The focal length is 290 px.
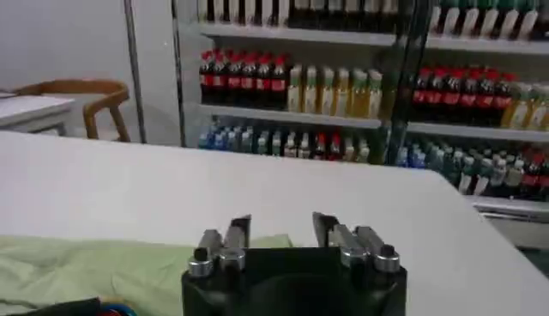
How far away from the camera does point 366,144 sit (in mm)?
1430

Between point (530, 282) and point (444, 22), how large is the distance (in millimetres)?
1164

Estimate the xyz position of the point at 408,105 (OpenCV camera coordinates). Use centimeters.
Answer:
(54.1, -24.0, 116.7)

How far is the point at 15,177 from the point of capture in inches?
19.54

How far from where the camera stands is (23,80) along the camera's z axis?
6.893ft

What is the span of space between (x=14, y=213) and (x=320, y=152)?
1.15 m

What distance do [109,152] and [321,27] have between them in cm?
99.4

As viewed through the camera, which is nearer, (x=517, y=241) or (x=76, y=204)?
(x=76, y=204)

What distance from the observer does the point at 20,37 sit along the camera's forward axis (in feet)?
6.47

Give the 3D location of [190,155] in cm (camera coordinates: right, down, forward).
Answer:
(-19.5, -1.7, 63.0)

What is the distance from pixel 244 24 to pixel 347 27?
1.486 feet

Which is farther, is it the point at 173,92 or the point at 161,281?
the point at 173,92

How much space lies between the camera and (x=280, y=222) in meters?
0.42

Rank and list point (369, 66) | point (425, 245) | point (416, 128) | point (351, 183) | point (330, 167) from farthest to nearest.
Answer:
point (369, 66)
point (416, 128)
point (330, 167)
point (351, 183)
point (425, 245)

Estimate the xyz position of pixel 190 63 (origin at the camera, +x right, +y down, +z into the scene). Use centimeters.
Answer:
(-40.3, -46.0, 131.2)

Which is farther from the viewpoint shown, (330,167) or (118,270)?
(330,167)

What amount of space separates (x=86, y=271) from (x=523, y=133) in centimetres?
159.4

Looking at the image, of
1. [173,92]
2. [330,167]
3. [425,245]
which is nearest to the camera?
[425,245]

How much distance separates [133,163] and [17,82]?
2.34 metres

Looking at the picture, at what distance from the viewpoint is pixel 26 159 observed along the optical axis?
56.9 centimetres

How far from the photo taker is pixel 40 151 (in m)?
0.60

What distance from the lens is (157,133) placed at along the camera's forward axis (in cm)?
211.3

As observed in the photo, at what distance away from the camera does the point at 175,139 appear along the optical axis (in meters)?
2.12
